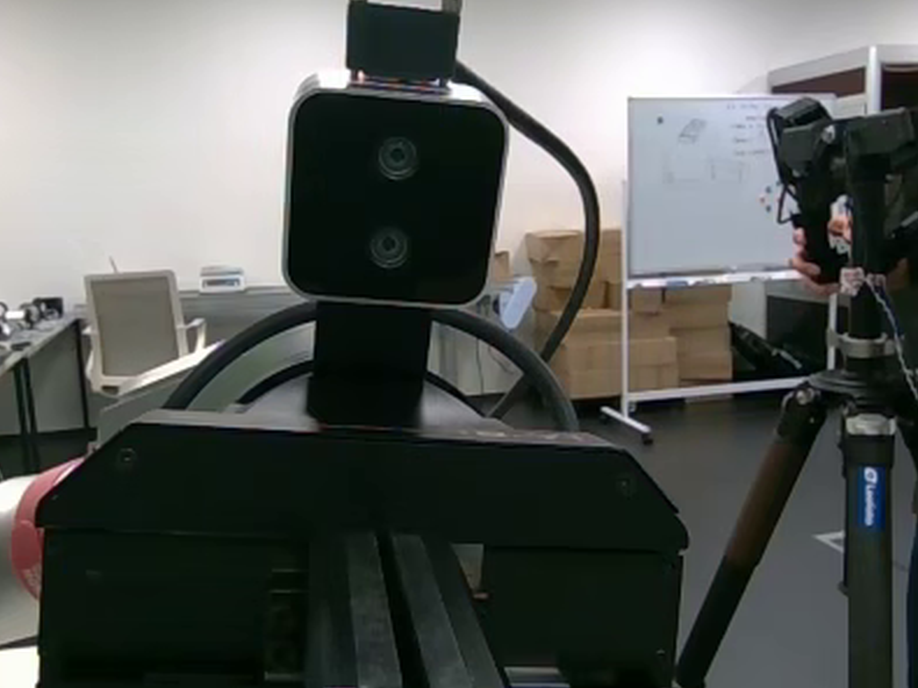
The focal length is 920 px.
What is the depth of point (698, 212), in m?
4.949
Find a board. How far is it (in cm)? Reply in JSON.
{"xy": [693, 182], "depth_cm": 493.2}
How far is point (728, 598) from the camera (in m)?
1.139
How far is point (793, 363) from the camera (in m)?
5.324
